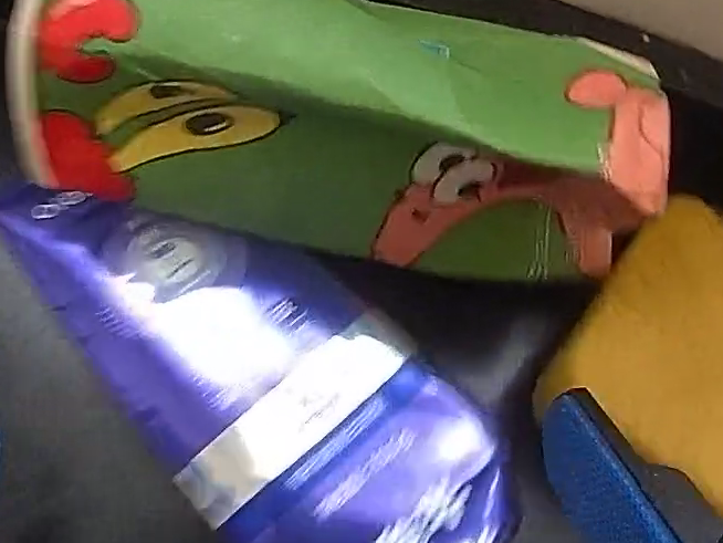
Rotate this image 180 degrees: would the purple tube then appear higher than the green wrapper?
yes
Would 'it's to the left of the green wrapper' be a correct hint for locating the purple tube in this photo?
no
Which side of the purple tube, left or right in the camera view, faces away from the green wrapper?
right
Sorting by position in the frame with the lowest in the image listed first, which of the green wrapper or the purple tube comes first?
the purple tube
